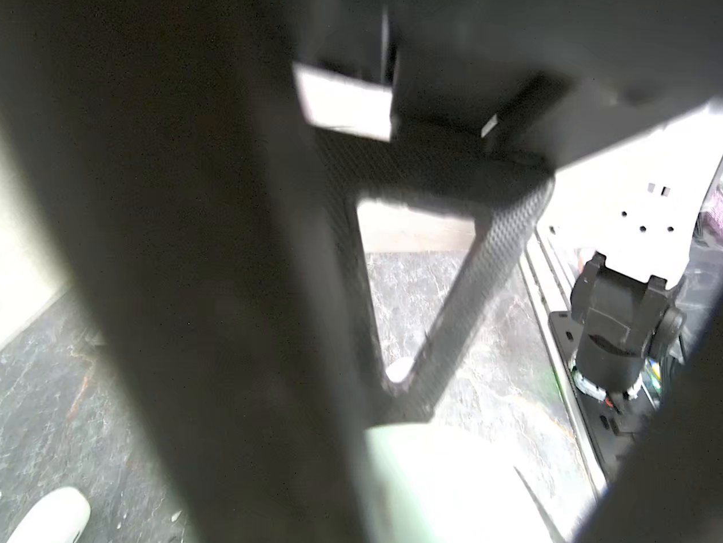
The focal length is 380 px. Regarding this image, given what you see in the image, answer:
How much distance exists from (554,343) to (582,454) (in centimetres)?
13.4

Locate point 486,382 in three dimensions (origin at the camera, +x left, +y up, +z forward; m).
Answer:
(-0.142, -0.116, 0.413)

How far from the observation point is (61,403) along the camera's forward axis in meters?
0.488

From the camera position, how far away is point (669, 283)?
27.4cm

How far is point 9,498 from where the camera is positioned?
404 mm

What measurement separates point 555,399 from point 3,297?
2.478 feet

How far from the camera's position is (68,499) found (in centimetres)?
36.5

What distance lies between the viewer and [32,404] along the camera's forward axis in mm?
493

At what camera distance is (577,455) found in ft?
1.095

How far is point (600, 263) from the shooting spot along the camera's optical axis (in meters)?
0.309

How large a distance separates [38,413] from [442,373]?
0.550 metres

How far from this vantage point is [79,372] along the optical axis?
0.524 meters

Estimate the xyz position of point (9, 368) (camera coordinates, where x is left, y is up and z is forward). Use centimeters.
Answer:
(43.2, -11.4, 54.8)

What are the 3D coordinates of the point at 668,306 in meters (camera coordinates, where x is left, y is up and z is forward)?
(-0.261, -0.028, 0.289)

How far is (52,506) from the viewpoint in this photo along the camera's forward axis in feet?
1.182
